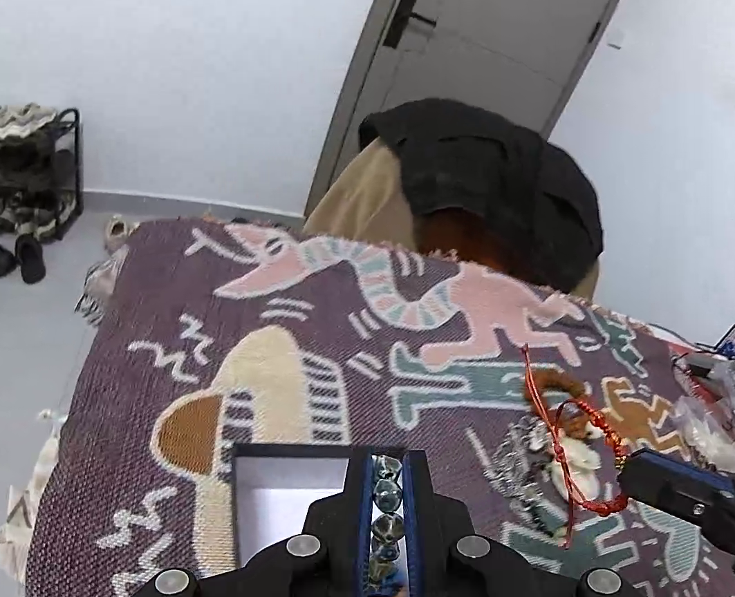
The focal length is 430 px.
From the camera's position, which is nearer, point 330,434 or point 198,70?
point 330,434

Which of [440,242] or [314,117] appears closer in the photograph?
[440,242]

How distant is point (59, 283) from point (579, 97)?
2.126 meters

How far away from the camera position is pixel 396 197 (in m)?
0.621

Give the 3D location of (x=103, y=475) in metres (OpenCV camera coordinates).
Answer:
(-0.168, 0.104, 0.213)

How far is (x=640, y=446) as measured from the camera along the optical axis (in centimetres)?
40.0

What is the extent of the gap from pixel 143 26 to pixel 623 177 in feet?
5.816

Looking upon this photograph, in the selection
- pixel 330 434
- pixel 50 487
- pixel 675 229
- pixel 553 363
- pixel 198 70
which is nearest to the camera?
pixel 50 487

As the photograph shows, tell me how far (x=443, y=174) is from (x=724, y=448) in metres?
0.553

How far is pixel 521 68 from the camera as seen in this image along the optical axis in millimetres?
1459

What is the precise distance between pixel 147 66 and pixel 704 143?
1.868 metres

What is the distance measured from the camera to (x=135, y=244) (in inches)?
14.83

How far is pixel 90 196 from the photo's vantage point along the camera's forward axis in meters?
1.557

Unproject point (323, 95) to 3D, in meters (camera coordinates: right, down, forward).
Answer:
(-0.171, -0.777, 1.487)

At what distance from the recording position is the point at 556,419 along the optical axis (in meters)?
0.367

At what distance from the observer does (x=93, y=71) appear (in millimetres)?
1213

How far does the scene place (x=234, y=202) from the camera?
174.0cm

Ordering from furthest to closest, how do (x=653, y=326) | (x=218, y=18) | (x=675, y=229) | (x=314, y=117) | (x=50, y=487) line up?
(x=314, y=117) → (x=218, y=18) → (x=675, y=229) → (x=653, y=326) → (x=50, y=487)

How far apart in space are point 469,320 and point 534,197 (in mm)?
358

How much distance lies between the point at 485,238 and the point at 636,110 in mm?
1014

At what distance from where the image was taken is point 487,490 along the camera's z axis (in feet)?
0.993

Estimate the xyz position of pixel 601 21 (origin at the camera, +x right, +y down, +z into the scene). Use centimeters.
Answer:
(93.5, -119.8, 129.3)

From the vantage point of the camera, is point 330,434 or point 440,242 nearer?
point 330,434
